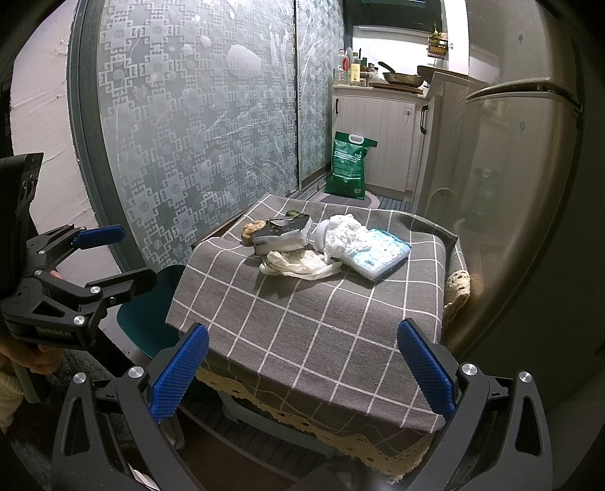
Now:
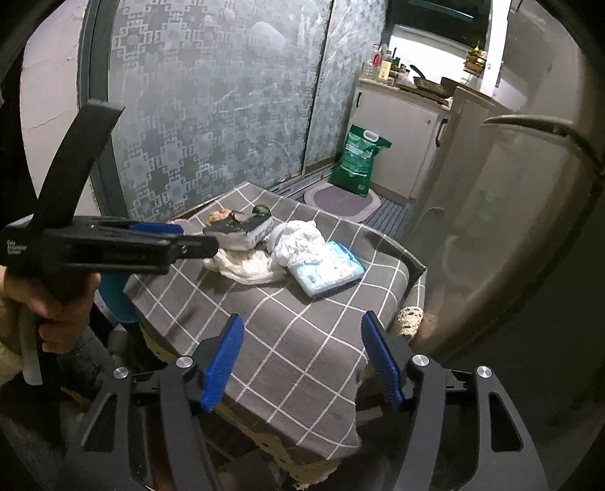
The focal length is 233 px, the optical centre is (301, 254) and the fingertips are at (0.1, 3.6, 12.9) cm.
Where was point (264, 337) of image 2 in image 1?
[345, 326]
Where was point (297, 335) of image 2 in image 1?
[376, 316]
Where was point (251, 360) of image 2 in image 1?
[335, 353]
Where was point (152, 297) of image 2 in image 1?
[205, 319]
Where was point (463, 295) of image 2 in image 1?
[497, 254]
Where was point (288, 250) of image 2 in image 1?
[342, 240]
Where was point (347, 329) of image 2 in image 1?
[416, 300]
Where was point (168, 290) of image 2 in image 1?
[222, 308]
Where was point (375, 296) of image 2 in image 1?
[426, 268]
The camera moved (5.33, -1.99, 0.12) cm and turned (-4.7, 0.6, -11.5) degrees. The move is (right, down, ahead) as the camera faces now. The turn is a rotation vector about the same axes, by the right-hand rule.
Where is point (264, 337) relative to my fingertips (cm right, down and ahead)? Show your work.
Match in image 1: (345, 326)
Lens distortion: small
Corrected for the turn = (345, 326) rotated by (4.7, -0.6, 11.5) degrees = (329, 312)
Shift in x = 329 − 264 = 65 px
Pixels from centre = 329 − 301 = 28 px
Depth = (focal length × move right − pixels from centre × move ahead) ÷ shift = (233 × 5.33 − 28 × 0.12) ÷ 65 = (1241.89 − 3.36) ÷ 65 = 1238.53 ÷ 65 = 19.1 cm
Right of the camera ≈ -3.2 cm
Down from the camera ≈ 7.2 cm
From the fingertips = (right, down, depth) − fingertips = (-3.2, 7.2, 19.1) − (0.1, 3.6, 12.9) = (-3.3, 3.6, 6.2) cm
Between the fingers? no
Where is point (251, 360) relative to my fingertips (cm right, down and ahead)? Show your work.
Match in image 1: (335, 353)
Lens distortion: too large to triangulate
Depth ≈ 17.7 cm
Right of the camera ≈ -4.2 cm
Down from the camera ≈ 8.8 cm
From the fingertips = (right, down, depth) − fingertips = (-4.2, 8.8, 17.7) − (0.1, 3.6, 12.9) = (-4.3, 5.2, 4.8) cm
Between the fingers? no
